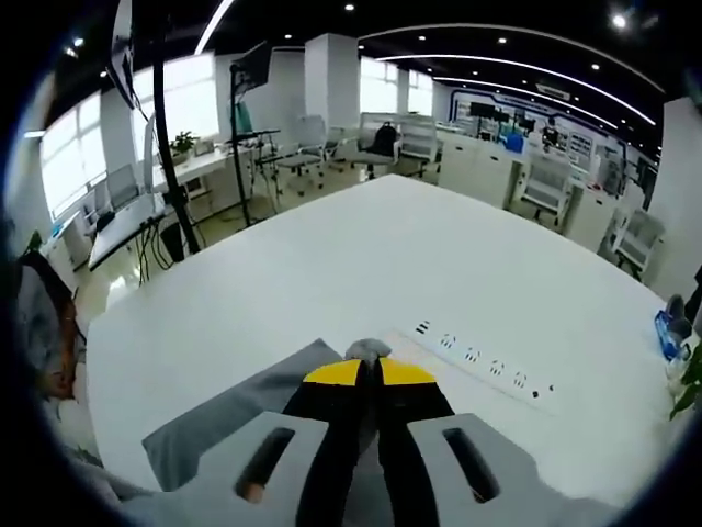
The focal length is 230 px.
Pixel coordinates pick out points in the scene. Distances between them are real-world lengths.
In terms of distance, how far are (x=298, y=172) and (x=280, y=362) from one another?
9.506 ft

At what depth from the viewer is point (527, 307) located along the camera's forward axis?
33.7 centimetres

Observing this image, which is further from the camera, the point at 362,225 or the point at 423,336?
the point at 362,225

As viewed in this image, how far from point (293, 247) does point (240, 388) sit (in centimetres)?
31.7

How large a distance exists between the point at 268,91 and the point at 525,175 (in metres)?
4.438

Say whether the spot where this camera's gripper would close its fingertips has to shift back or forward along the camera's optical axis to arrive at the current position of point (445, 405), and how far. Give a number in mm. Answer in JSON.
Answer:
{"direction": "back", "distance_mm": 60}

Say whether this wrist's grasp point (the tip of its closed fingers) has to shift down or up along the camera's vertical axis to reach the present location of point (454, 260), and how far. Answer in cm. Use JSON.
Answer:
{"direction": "up", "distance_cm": 4.6}

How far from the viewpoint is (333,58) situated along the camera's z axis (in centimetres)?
286.2

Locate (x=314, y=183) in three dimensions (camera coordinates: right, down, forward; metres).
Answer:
(-0.642, -0.971, 2.961)

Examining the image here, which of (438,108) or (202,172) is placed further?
(438,108)

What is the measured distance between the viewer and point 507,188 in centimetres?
195.8

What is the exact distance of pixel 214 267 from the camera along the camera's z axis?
16.78 inches

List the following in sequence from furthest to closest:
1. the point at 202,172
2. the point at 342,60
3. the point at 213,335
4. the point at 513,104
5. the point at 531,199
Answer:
the point at 513,104, the point at 342,60, the point at 531,199, the point at 202,172, the point at 213,335

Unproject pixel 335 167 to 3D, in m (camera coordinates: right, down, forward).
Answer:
(-0.441, -1.449, 3.573)

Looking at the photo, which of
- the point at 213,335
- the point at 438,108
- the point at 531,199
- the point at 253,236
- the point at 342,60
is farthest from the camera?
the point at 438,108

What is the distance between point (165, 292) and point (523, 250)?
0.837m

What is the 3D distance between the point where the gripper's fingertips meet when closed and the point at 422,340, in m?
0.200

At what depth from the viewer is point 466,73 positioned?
459.1 cm

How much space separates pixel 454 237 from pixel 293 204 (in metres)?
2.177

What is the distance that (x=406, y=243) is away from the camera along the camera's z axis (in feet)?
1.646

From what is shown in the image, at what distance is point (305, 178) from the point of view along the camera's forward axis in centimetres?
314.2

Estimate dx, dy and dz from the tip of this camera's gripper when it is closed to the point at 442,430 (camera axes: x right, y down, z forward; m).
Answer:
(0.013, -0.002, -0.075)

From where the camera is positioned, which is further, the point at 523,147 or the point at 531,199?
the point at 523,147

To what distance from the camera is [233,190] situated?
8.167 ft

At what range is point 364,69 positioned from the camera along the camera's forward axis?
4.124 metres

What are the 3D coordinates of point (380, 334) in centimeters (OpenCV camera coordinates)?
(2.5, 10.9, 31.3)

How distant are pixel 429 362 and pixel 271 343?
218 mm
